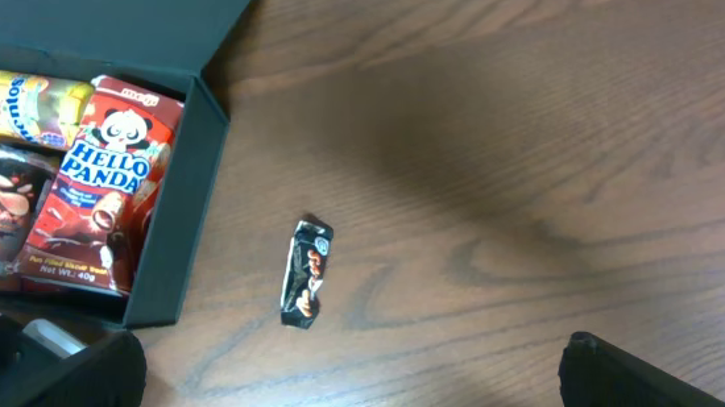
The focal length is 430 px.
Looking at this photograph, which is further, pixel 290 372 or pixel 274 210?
pixel 274 210

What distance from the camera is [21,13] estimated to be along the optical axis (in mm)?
329

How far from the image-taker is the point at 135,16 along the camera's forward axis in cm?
34.0

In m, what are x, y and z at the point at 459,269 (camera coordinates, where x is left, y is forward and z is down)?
(-0.081, 0.358, 0.055)

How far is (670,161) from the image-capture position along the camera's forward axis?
15.18 inches

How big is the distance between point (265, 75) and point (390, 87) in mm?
116

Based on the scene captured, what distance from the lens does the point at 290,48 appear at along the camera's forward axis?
1.317ft

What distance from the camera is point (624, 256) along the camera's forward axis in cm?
36.4

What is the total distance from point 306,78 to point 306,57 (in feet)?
0.071

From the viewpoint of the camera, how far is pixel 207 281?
35.0cm

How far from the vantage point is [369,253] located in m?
0.359

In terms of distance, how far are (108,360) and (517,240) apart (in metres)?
0.337

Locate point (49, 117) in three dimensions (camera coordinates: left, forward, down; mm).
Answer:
(232, 309, -64)

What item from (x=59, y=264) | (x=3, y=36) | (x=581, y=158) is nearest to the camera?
(x=59, y=264)

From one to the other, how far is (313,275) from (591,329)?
23.0 centimetres

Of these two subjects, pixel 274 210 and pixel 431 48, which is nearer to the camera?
pixel 274 210

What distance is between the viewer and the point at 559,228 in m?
0.368
